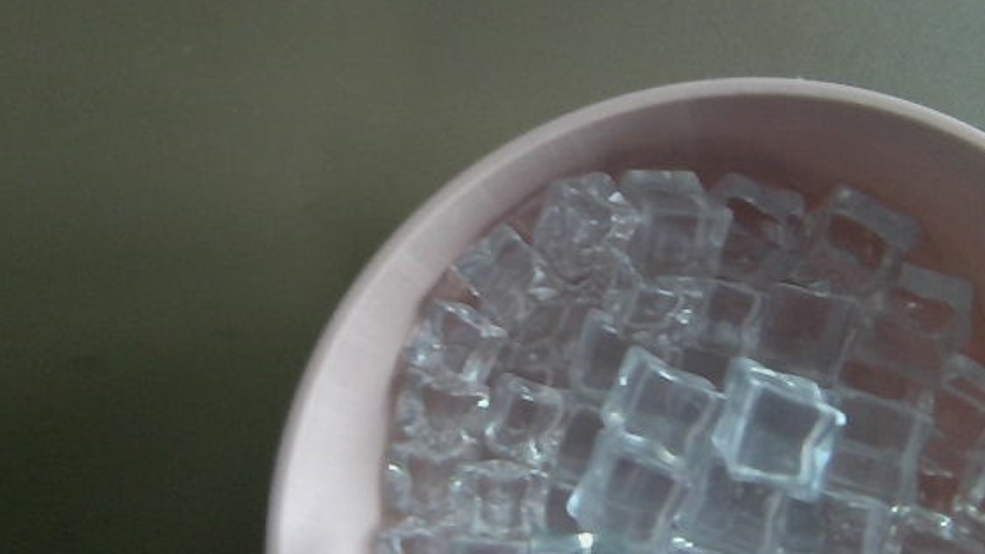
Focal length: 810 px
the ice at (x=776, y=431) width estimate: 0.028 m
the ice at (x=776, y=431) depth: 0.203 m
